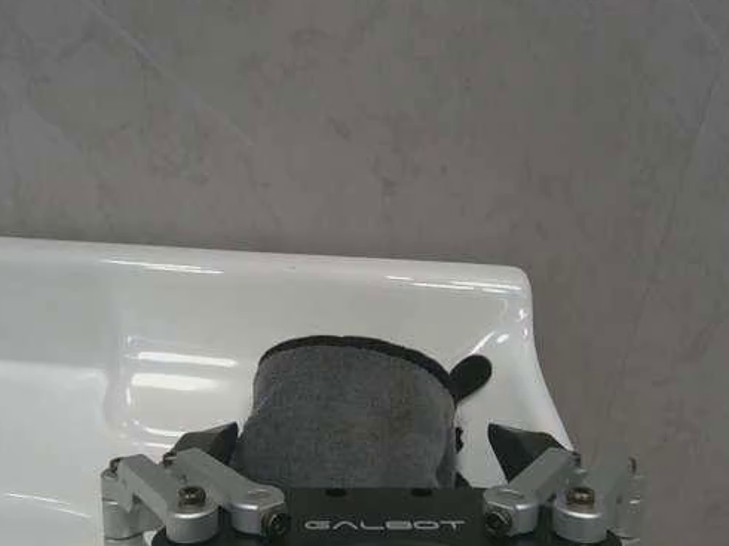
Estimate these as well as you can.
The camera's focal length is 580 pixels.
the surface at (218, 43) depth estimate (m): 0.283
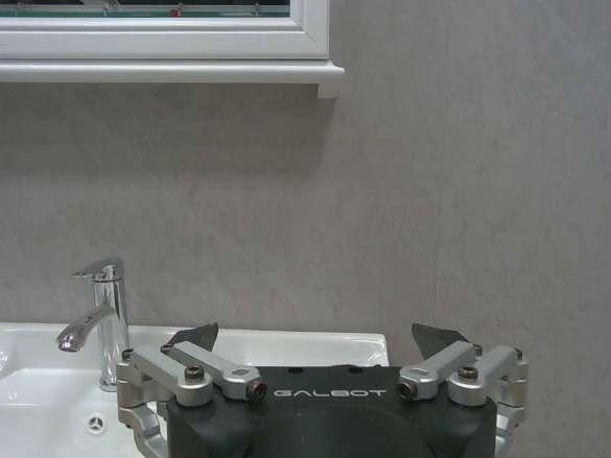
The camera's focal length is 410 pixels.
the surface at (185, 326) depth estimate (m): 0.658
